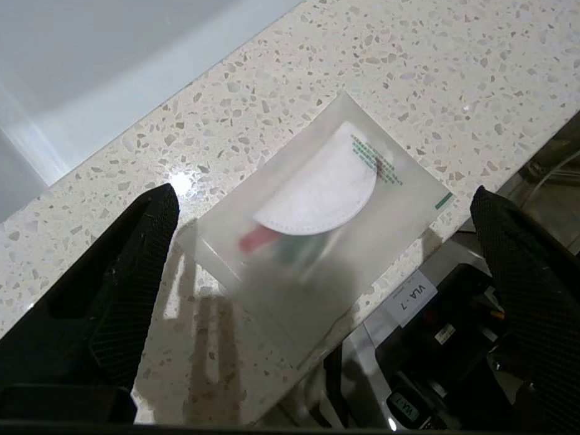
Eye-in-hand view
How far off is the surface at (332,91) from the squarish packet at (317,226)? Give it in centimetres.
6.4 cm or so.
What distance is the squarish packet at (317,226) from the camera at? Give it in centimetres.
The camera is 17.2 cm from the squarish packet at (317,226).
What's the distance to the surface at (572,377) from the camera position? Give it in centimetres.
Its depth is about 8.5 cm.
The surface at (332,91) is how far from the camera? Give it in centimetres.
The depth is 18.7 cm.
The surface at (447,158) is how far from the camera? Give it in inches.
Close to 7.2 in.
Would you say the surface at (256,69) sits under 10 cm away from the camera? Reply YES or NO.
NO.
